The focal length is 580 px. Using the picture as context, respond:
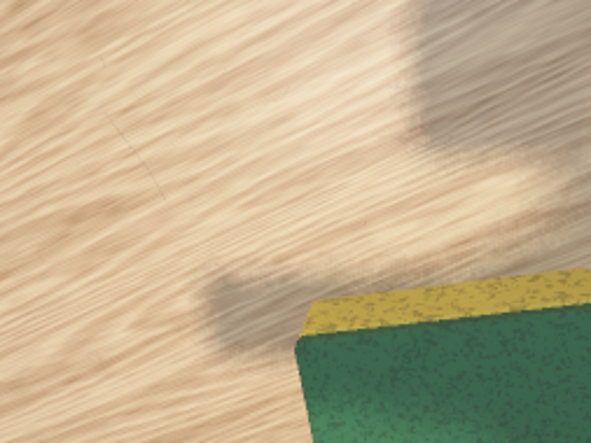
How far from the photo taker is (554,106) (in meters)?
0.170

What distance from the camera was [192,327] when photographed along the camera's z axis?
8.11 inches

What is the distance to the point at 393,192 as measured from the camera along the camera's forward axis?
184 millimetres

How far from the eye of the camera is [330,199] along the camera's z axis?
0.188 m

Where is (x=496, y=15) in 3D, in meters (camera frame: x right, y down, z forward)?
(0.058, -0.058, 0.168)

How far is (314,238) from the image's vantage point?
0.191m

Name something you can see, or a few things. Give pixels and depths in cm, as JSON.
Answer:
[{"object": "sponge", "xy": [468, 388], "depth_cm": 15.6}]

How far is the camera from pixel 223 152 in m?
0.190

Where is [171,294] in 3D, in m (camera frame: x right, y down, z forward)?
(-0.043, 0.026, 0.204)

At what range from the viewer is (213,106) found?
7.37 inches

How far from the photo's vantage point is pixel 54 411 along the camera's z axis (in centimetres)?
22.4
